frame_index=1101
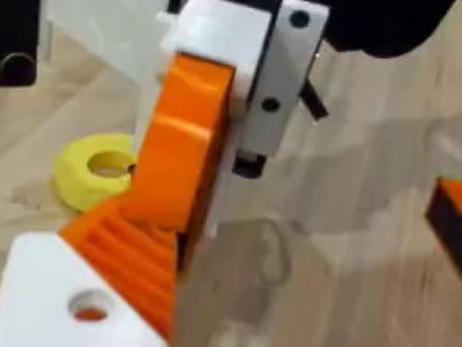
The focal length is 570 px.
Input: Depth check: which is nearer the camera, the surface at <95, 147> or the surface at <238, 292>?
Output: the surface at <238, 292>
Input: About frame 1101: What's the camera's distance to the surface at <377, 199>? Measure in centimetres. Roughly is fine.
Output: 47 cm
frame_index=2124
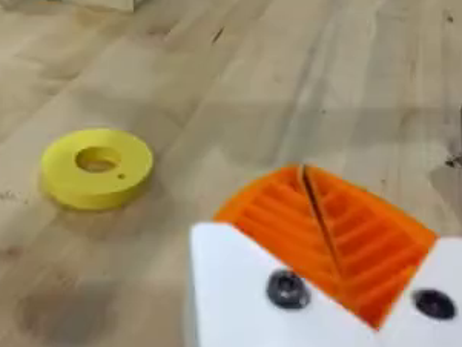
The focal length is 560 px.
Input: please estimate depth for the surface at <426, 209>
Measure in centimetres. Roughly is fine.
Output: 46 cm
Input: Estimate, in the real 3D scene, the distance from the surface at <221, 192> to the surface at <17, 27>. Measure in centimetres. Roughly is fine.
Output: 39 cm
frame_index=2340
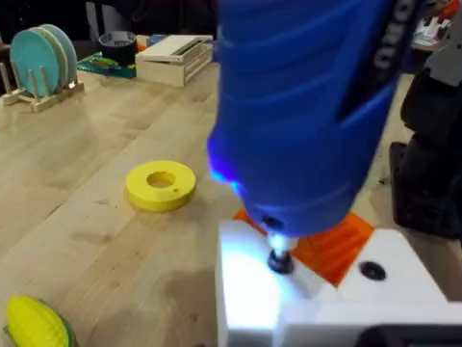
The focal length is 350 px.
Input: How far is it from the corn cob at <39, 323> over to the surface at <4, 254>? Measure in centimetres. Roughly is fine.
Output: 13 cm
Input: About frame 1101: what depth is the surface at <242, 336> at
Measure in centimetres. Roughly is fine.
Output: 35 cm
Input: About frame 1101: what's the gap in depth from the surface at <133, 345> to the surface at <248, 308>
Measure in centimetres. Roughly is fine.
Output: 25 cm
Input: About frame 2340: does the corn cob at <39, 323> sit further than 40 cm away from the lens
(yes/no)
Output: no
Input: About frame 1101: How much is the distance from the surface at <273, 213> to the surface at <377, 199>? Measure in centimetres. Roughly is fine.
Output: 9 cm
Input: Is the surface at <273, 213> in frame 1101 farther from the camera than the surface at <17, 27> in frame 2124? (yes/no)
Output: no
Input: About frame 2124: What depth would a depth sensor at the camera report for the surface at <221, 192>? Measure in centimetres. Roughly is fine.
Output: 45 cm
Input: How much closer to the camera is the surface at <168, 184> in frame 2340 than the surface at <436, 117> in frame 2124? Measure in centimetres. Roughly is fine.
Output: 11 cm
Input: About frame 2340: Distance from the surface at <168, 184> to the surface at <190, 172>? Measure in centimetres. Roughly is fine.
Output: 3 cm
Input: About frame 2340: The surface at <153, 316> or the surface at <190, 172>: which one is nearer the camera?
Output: the surface at <153, 316>
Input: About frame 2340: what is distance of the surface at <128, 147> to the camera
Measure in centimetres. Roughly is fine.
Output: 53 cm
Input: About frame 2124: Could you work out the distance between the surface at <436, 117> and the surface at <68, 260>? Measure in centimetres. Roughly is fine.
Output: 38 cm
